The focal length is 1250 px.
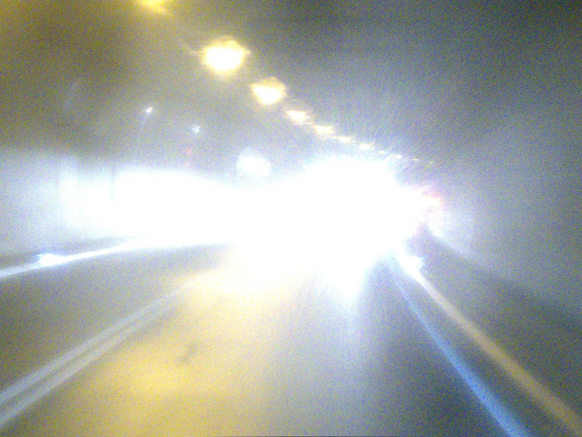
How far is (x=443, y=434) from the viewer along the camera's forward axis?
8103mm

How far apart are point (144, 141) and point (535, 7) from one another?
90.8ft

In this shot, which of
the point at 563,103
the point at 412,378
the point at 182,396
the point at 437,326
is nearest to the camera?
the point at 182,396

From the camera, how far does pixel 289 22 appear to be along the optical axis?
83.9 ft

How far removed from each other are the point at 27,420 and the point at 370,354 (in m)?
4.24

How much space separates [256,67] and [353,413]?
25322 mm

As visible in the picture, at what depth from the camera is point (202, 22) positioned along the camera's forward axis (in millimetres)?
24388

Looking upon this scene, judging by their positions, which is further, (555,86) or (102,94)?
(102,94)

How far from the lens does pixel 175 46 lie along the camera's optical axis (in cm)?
2917

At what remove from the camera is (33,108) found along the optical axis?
2925 centimetres

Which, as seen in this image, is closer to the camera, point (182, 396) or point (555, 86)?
point (182, 396)

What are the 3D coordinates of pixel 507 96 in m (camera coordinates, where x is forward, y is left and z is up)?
(21.25, -3.69, 2.06)

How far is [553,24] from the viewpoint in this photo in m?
15.6

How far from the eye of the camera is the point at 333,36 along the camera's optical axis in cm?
2773

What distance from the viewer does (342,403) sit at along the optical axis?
922 cm

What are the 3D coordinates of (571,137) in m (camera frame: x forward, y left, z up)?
(15.42, -3.48, 1.00)

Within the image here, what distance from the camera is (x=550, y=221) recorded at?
659 inches

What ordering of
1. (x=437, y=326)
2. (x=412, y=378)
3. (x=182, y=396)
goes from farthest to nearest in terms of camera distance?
(x=437, y=326) → (x=412, y=378) → (x=182, y=396)

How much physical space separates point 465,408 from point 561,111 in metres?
7.84

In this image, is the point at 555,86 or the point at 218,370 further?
the point at 555,86

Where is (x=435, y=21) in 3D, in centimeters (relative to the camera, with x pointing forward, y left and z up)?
(2489, -289, 391)

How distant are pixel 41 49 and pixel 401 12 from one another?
8.53 m

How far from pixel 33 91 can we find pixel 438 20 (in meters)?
9.91
